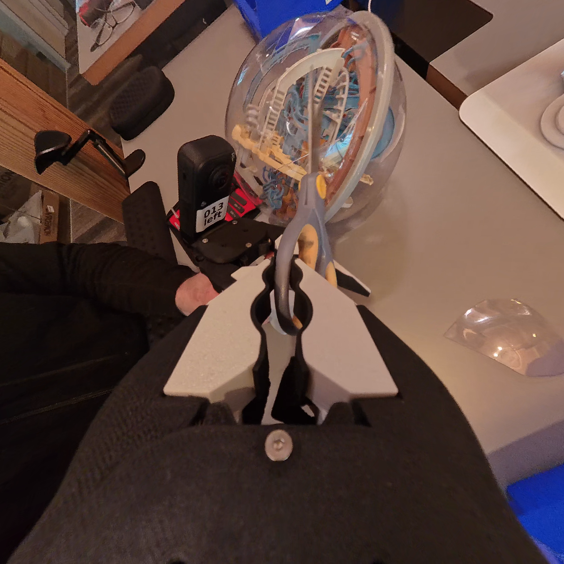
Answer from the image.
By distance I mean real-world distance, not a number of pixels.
How far is the spot at 449,187 from the spot at 95,115?
Answer: 3531 mm
Find the depth of the spot at 70,128.
Answer: 675 mm
How far away does the spot at 473,257 sit from the point where this was shot?
Answer: 278 mm
How far is it from the spot at 243,252 over to the spot at 406,288?
Answer: 209 mm
What distance is there between the spot at 70,128 and the spot at 473,257?
Answer: 1005 mm
